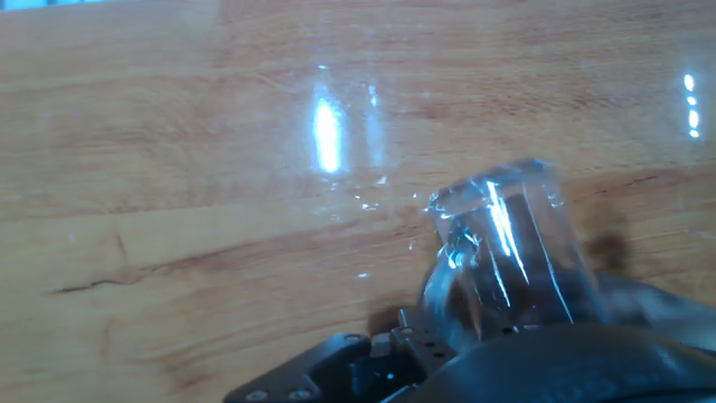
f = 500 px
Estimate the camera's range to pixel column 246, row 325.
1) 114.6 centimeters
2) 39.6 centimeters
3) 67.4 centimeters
2) 39.6 centimeters
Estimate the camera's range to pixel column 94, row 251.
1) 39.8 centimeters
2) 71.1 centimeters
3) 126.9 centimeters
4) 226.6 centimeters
1) 39.8 centimeters
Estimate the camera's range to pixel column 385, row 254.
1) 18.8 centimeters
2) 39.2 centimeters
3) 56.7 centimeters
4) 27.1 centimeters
2) 39.2 centimeters
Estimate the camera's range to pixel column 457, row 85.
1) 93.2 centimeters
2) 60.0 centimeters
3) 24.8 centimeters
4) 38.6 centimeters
4) 38.6 centimeters
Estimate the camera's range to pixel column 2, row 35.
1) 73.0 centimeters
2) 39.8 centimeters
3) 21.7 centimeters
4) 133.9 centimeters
2) 39.8 centimeters
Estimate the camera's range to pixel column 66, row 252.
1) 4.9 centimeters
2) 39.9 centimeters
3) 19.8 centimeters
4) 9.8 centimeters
2) 39.9 centimeters
